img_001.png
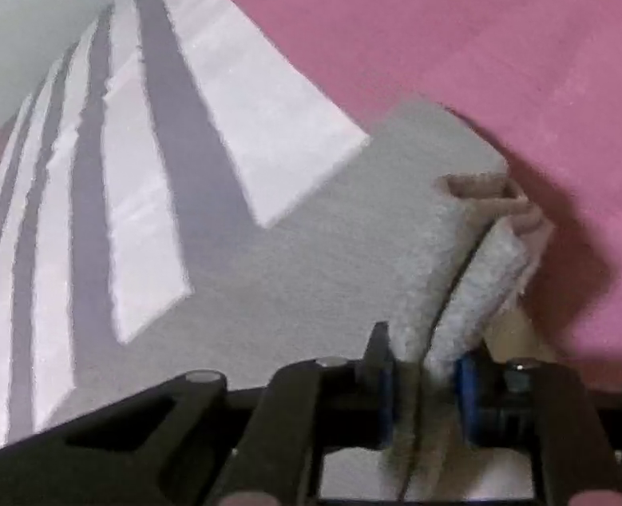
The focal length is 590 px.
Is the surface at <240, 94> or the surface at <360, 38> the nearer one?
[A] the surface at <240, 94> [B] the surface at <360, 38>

[B] the surface at <360, 38>

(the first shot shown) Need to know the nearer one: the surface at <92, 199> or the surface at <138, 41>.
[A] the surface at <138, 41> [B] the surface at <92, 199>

[B] the surface at <92, 199>

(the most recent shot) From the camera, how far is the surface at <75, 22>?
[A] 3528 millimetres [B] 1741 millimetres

[B] 1741 millimetres

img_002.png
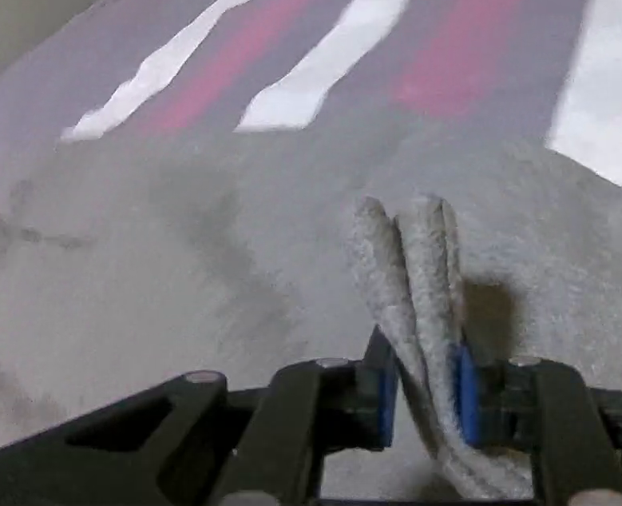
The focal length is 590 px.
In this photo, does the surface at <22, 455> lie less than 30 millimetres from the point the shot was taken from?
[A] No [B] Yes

[A] No

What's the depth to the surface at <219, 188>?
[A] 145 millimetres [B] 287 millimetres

[B] 287 millimetres

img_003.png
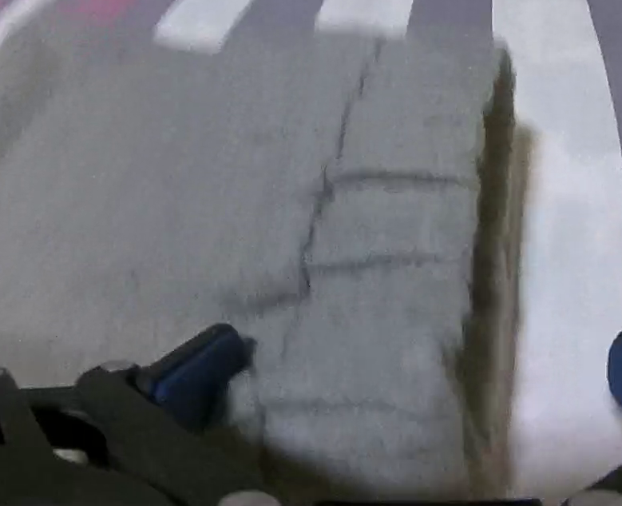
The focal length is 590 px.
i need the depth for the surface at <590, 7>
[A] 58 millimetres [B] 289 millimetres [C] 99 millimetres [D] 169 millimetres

[B] 289 millimetres

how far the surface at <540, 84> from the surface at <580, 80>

21 millimetres.

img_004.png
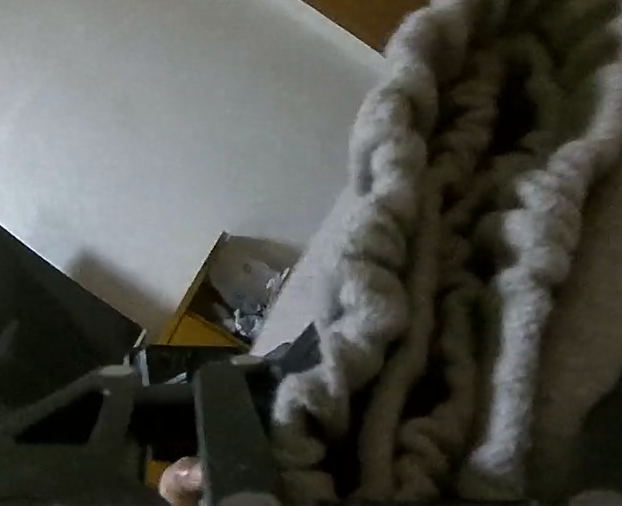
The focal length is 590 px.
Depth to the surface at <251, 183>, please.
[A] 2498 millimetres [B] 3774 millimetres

[A] 2498 millimetres

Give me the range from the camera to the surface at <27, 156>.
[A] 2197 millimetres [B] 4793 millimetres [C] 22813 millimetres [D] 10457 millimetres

[A] 2197 millimetres

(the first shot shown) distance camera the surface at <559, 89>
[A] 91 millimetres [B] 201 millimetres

[B] 201 millimetres

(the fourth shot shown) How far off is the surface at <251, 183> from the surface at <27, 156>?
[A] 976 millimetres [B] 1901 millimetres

[A] 976 millimetres

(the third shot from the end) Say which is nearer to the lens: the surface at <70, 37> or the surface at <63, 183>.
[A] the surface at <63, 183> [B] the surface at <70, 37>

[A] the surface at <63, 183>

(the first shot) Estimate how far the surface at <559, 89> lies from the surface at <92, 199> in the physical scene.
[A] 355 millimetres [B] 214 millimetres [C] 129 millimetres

[A] 355 millimetres

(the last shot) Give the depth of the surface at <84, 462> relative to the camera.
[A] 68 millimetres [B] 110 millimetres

[A] 68 millimetres

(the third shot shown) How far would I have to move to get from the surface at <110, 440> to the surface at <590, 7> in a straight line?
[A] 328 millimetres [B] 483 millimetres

[A] 328 millimetres

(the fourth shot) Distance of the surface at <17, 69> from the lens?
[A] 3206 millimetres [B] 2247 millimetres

[B] 2247 millimetres

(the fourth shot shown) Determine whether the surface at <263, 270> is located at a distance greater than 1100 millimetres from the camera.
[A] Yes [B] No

[A] Yes

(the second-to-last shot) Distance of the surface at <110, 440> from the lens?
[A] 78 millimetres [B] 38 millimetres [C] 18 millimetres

[A] 78 millimetres

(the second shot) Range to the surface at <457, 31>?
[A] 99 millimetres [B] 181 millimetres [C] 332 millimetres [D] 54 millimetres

[C] 332 millimetres

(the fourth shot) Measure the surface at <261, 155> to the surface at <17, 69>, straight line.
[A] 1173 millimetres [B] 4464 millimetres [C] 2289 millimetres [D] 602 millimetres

[A] 1173 millimetres

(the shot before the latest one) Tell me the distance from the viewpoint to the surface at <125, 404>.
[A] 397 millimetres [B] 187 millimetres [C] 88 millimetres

[C] 88 millimetres

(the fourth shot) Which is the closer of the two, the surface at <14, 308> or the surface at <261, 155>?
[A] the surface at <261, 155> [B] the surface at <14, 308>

[B] the surface at <14, 308>

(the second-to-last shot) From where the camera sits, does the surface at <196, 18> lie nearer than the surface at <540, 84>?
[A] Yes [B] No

[B] No

